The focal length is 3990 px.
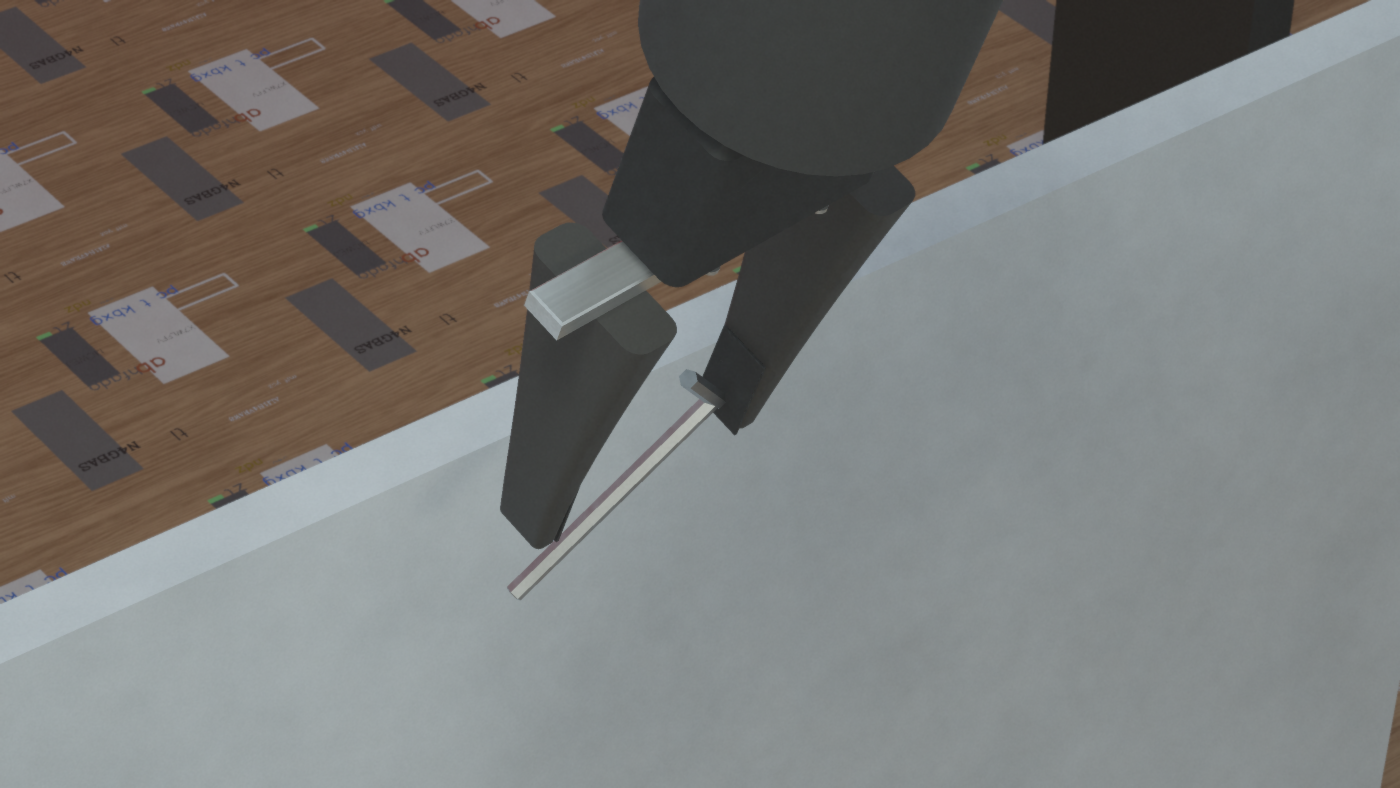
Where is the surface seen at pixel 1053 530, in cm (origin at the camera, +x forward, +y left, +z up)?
(128.0, -11.4, -4.4)

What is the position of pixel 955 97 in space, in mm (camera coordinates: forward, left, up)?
(833, -53, 62)

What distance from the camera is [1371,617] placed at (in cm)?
143.9

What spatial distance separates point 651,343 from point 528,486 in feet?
0.248

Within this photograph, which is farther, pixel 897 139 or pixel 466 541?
pixel 466 541

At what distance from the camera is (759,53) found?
31.58 inches

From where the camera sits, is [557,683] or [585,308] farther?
[557,683]

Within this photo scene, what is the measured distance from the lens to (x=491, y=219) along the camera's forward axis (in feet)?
9.110

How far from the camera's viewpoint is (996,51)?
296.4cm

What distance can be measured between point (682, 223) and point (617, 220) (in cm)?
2.2

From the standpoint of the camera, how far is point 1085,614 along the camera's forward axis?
131.7 centimetres

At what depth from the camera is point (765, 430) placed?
1159 millimetres

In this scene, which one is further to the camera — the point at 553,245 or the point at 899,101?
the point at 553,245

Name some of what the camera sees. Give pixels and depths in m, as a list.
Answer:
- hex key (625, 483): 0.972 m

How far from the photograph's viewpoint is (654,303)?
2.860 ft

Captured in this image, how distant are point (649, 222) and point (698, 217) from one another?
0.053 feet

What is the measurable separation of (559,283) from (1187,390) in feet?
1.532

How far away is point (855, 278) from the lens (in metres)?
1.150
